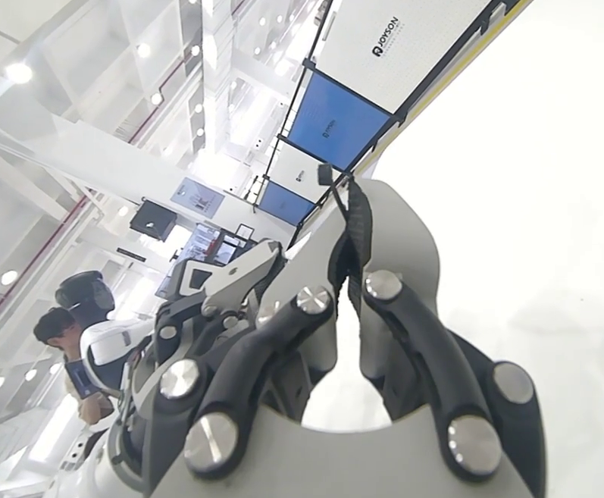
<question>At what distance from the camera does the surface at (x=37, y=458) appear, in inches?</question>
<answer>222.0 inches</answer>
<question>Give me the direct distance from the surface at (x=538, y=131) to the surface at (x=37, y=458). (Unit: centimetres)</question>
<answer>718.7 centimetres</answer>
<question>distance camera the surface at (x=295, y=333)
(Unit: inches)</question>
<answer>3.4 inches</answer>
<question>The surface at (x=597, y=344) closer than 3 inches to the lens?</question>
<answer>no</answer>
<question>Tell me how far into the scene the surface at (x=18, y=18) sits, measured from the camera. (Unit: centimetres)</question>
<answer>412.8 centimetres</answer>
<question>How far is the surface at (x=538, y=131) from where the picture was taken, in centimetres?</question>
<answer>24.8 centimetres</answer>
